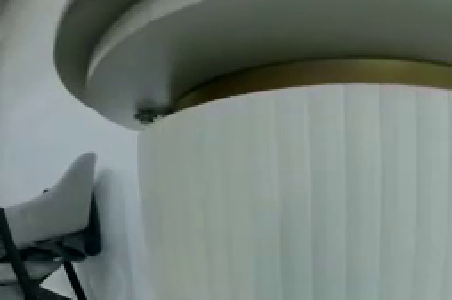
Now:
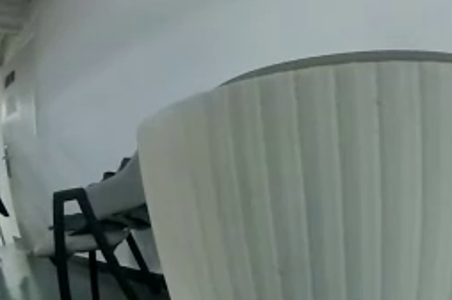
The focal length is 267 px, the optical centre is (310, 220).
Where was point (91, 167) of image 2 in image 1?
[37, 182]
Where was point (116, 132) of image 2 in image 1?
[65, 143]
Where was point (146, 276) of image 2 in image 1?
out of view
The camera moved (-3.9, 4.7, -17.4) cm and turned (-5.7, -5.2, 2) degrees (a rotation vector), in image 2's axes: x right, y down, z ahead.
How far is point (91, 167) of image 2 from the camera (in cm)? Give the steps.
Match in image 1: (37, 182)
Lens distortion: too large to triangulate
Depth ≈ 136.0 cm
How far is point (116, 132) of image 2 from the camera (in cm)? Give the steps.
Match in image 1: (65, 143)
Lens distortion: too large to triangulate
Depth ≈ 120.2 cm
